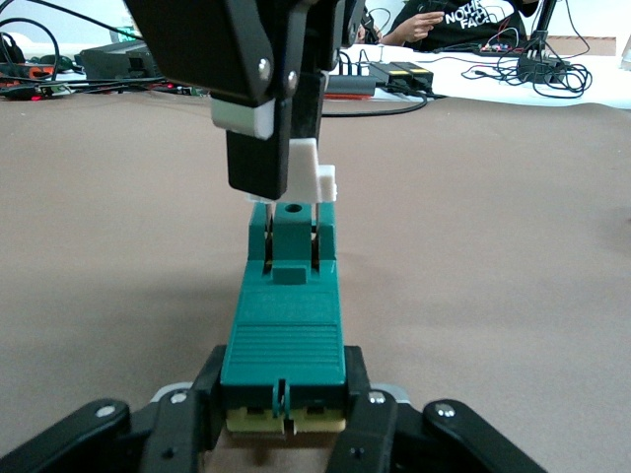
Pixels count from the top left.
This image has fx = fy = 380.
(1) Please report the distance between the lens and the spot at <252, 121>.
Solution: ~11.7 centimeters
(2) Order the spot at <65, 342> and the spot at <210, 35> by distance to the camera: which is closest?
Solution: the spot at <210, 35>
(3) From the camera's point of view, is the spot at <483, 146> or the spot at <481, 443> farther away?
Solution: the spot at <483, 146>
(4) The spot at <20, 264> is how far from the camera?
Solution: ~22.8 centimeters
